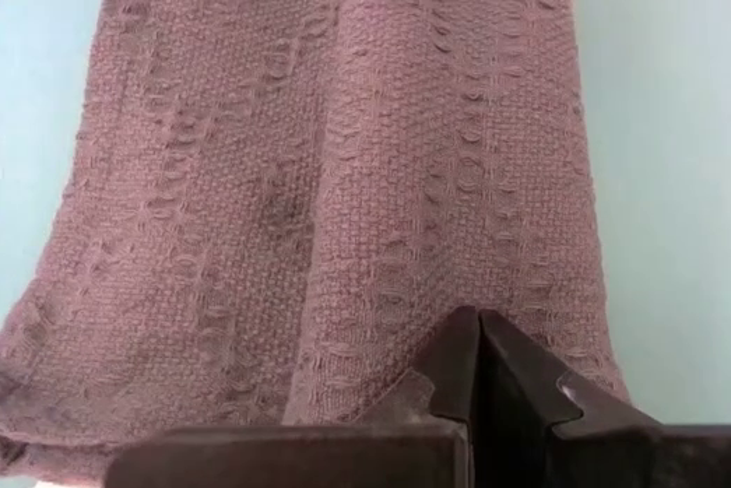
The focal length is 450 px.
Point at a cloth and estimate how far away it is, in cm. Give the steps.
Pixel: (329, 186)
Edges: (44, 250), (588, 174)
Apparent size = √((588 − 44)² + (250 − 174)²) = 549 px
True size ≈ 14.5 cm
Depth = focal length × true size / apparent size = 450 × 14.5 / 549 = 11.9 cm
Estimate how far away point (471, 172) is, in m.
0.12
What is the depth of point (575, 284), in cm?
11.3
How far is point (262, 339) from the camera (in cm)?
11.7
